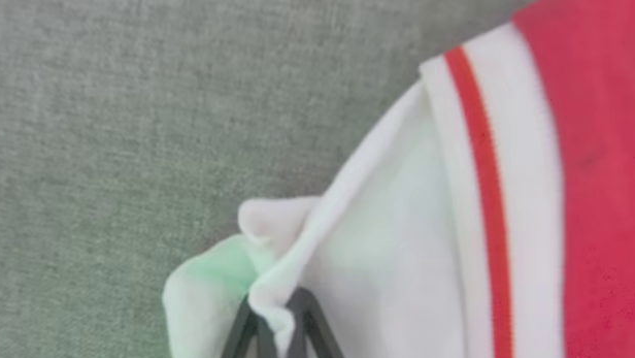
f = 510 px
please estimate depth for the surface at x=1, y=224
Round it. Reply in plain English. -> Roughly 10 centimeters from the viewpoint.
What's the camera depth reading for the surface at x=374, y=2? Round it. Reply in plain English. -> Around 10 centimeters.
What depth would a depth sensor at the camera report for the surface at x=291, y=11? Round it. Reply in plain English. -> It's 10 centimeters away.
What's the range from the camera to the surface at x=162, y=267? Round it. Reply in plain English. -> Roughly 10 centimeters.
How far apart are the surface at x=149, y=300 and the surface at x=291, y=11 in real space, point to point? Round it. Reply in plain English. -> Roughly 7 centimeters.
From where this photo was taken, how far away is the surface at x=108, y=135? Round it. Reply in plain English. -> Its depth is about 10 centimeters.
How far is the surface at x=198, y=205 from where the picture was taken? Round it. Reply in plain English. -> The surface at x=198, y=205 sits about 10 centimeters away.
